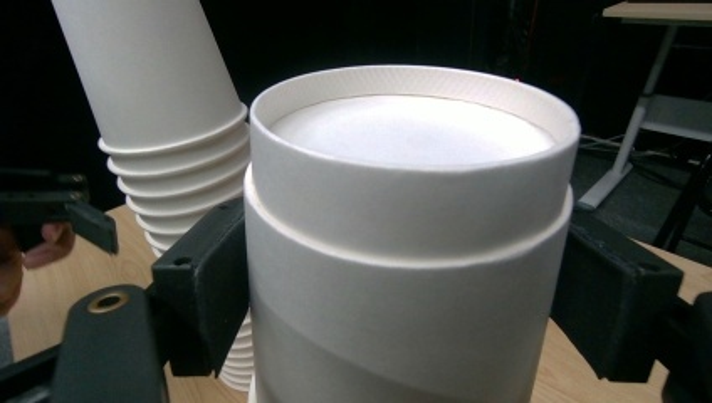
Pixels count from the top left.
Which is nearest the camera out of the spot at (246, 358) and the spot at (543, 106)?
the spot at (543, 106)
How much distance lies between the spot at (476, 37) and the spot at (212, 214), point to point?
1.529 meters
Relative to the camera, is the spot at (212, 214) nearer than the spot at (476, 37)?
yes
